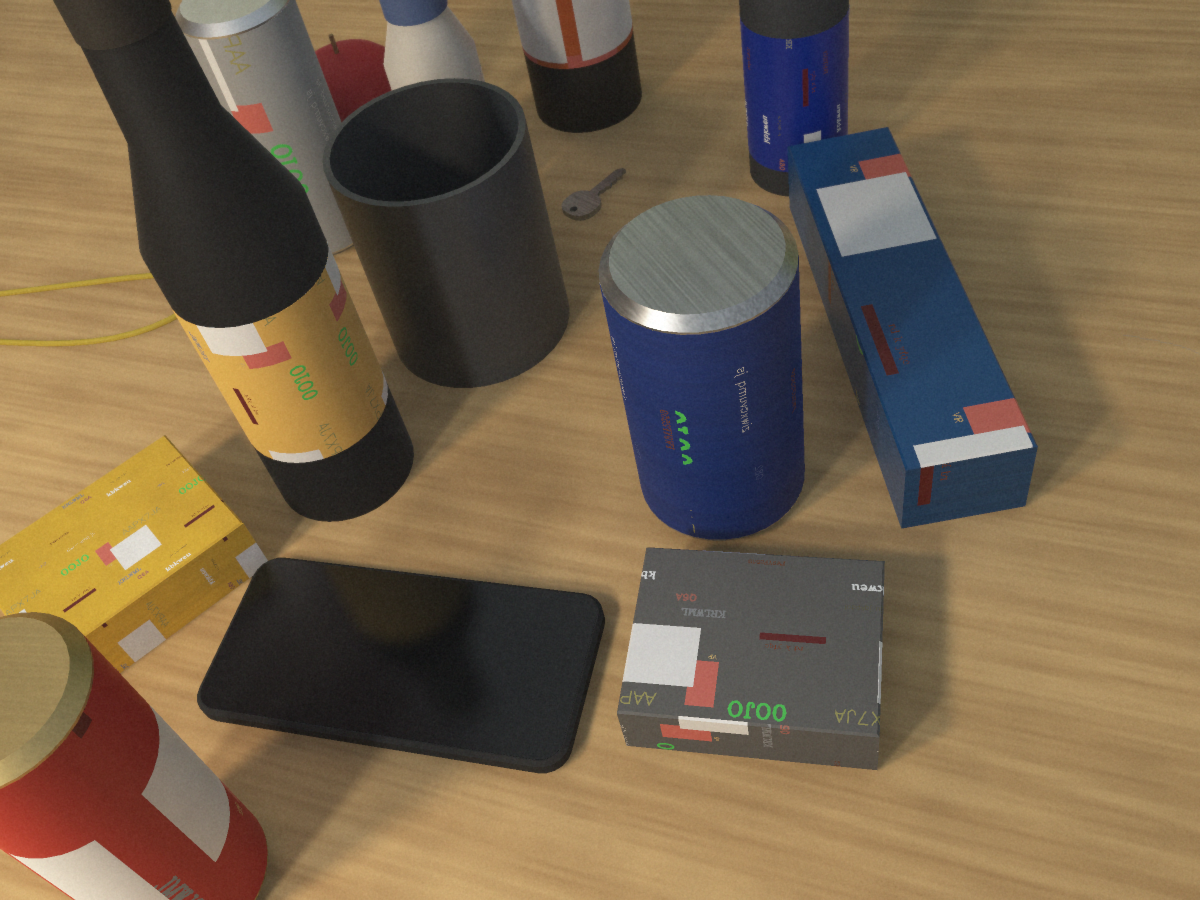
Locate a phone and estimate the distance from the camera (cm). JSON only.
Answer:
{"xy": [408, 663], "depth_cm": 43.8}

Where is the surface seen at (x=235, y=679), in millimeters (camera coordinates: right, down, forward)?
(-137, 86, 445)

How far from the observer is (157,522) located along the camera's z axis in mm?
471

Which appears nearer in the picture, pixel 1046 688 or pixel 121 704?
pixel 121 704

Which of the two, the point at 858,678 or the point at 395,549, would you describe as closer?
the point at 858,678

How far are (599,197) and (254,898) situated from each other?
36.6cm

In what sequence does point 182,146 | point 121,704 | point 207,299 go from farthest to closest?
1. point 207,299
2. point 182,146
3. point 121,704

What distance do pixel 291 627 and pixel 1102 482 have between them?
316mm

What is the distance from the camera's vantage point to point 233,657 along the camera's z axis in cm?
45.1

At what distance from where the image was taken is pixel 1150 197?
0.547 meters

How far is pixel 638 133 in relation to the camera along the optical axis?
2.091 ft

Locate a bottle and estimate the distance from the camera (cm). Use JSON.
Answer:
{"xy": [246, 269], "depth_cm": 39.3}

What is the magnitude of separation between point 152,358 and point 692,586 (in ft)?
1.030

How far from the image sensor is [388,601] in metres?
0.457

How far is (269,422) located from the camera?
449 mm

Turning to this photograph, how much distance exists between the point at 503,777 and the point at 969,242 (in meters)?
0.322

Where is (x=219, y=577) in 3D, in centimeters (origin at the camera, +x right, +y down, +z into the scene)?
(-15.2, 5.1, 47.2)

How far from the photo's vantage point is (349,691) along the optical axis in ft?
1.424

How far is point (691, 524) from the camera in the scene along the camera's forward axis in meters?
0.452
